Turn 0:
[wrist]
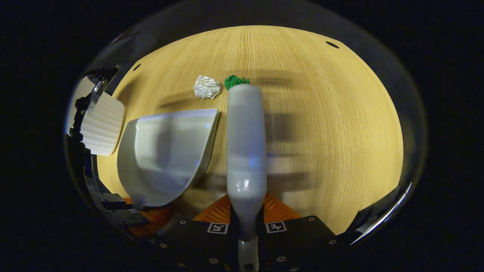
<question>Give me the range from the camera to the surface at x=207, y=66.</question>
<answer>7.6 in</answer>
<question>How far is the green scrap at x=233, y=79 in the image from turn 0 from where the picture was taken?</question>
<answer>6.2 in</answer>
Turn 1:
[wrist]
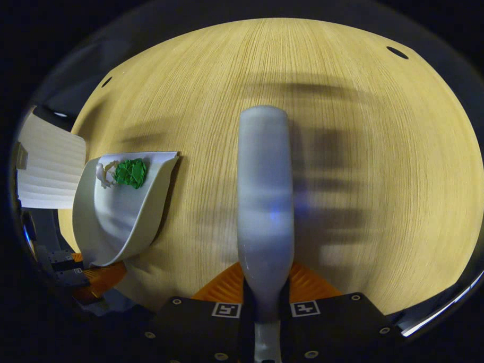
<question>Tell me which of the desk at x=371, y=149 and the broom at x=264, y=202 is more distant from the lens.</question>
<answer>the desk</answer>
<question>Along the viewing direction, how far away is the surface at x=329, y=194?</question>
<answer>5.4 in</answer>
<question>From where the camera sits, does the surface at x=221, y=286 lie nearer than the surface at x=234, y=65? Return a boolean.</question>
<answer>true</answer>
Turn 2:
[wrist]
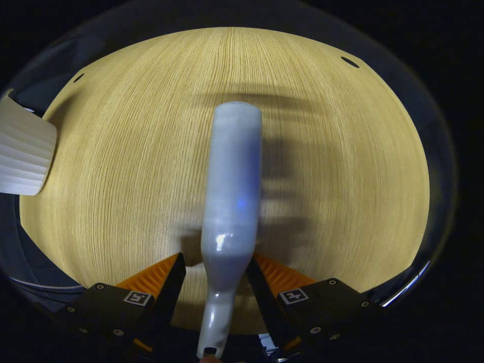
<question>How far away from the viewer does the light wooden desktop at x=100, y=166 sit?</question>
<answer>5.7 in</answer>
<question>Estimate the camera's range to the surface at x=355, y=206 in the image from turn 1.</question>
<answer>5.1 in</answer>
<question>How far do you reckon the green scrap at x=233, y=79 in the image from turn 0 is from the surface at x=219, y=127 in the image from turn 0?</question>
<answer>3.2 in</answer>
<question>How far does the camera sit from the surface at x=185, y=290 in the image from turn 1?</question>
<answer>6.1 in</answer>
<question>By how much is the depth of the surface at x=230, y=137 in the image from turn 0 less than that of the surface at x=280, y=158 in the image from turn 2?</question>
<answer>2.1 in</answer>
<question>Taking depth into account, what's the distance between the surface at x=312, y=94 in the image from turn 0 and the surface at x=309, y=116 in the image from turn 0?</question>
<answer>2.0 in</answer>
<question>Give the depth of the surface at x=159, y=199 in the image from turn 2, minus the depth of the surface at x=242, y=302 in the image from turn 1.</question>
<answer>2.7 in</answer>
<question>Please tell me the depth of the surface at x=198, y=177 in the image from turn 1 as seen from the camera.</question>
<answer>6.6 in</answer>
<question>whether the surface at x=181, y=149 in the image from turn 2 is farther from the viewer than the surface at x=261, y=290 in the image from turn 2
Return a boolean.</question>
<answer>true</answer>
